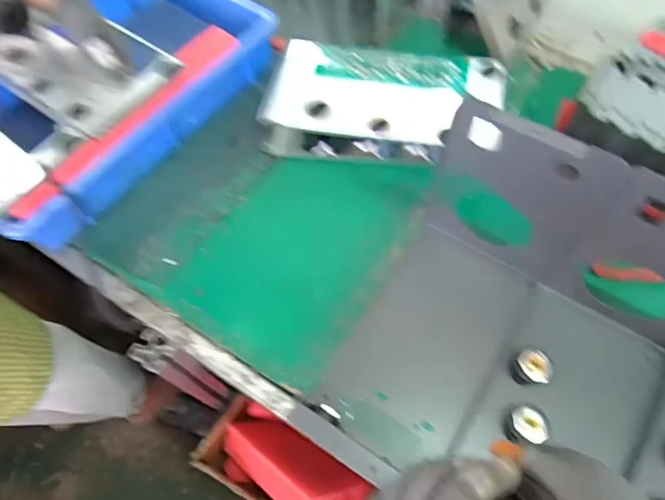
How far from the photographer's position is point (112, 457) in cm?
116.8

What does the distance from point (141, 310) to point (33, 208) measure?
0.541 ft

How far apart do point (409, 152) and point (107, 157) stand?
373 mm

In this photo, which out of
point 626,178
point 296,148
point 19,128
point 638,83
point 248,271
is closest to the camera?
point 626,178

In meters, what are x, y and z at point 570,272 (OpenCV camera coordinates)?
(0.261, 0.025, 0.533)

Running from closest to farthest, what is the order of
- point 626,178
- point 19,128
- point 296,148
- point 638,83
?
point 626,178 < point 638,83 < point 296,148 < point 19,128

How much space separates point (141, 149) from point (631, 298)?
0.602m

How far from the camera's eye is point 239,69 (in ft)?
2.288

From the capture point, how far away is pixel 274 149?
65.8cm

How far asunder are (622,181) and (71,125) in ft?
1.900

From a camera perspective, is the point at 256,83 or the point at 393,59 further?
the point at 256,83

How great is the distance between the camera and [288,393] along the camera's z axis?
0.523 m

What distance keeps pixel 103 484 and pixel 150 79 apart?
0.989m

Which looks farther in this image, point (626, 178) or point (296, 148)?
point (296, 148)

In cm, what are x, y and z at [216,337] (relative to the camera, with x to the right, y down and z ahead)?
(-13.1, 9.9, 55.6)

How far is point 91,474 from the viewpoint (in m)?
1.154

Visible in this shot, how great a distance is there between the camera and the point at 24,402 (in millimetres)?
768

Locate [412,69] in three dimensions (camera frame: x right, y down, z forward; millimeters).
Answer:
(103, -231, 632)

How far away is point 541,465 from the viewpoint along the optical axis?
280mm

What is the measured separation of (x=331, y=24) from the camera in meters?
0.838

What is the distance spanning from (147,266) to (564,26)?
71.1 cm

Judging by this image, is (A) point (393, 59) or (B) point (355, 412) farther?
(A) point (393, 59)

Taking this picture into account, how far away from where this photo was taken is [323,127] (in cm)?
61.5
